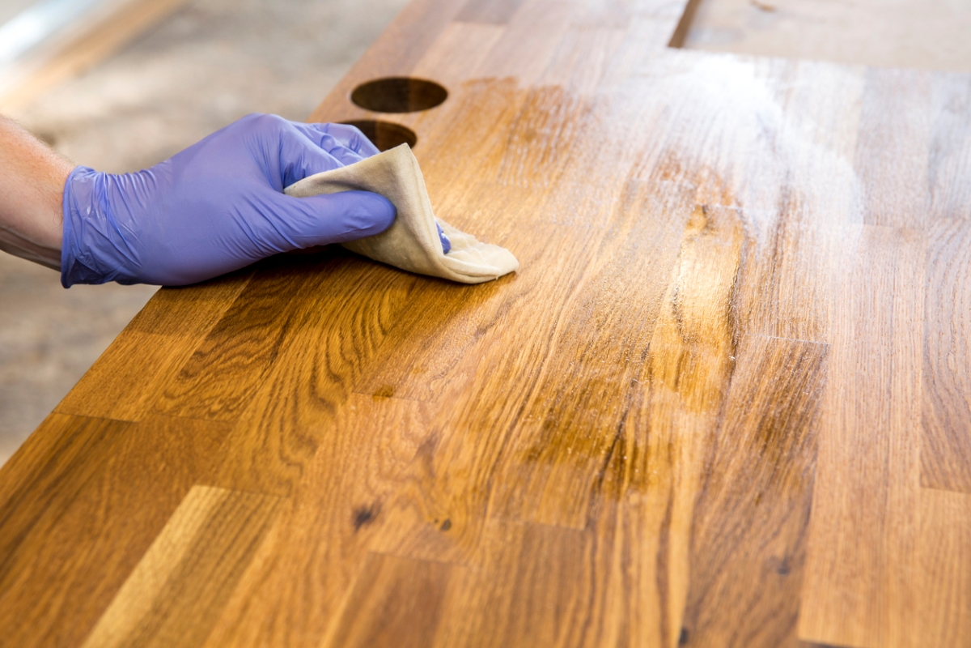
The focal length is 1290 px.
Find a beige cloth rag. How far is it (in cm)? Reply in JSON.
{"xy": [409, 222], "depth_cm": 69.1}
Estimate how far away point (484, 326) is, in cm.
67.9
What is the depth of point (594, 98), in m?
0.874
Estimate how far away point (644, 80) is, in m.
0.894
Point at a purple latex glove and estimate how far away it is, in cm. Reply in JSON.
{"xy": [215, 205], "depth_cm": 71.1}
